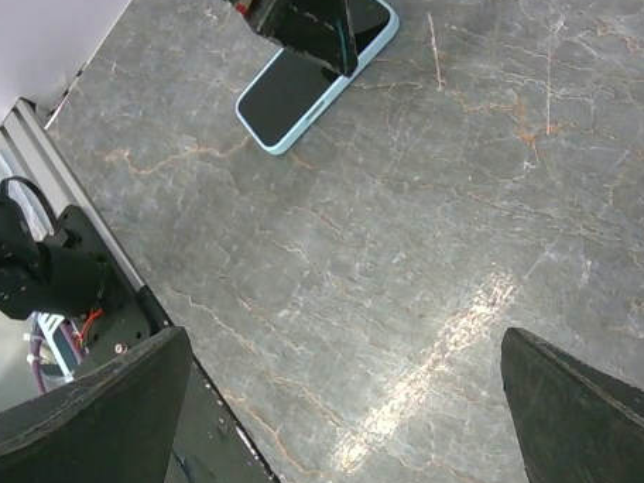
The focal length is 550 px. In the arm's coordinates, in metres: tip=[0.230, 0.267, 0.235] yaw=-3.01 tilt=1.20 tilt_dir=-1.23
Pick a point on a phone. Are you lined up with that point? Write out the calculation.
Phone: at (293, 89)
Where the gripper would land if it went straight down: (517, 384)
Offset right in the image ≈ -0.158 m
Offset up in the image ≈ 0.245 m
Image right, in the arm's axes = (cos(yaw), sin(yaw)) = (cos(-3.01), sin(-3.01)) = (-0.991, -0.131)
Image up, in the arm's axes = (-sin(yaw), cos(yaw)) = (0.131, -0.991)
Move = offset right * image right + offset up * image up = -0.158 * (-0.991, -0.131) + 0.245 * (0.131, -0.991) = (0.189, -0.222) m
Target = tip + move = (0.230, 0.267) + (0.189, -0.222) = (0.419, 0.045) m
Length of the move = sqrt(0.189^2 + (-0.222)^2) = 0.292 m
Lined up (within 0.02 m)? 0.292 >= 0.02, so no
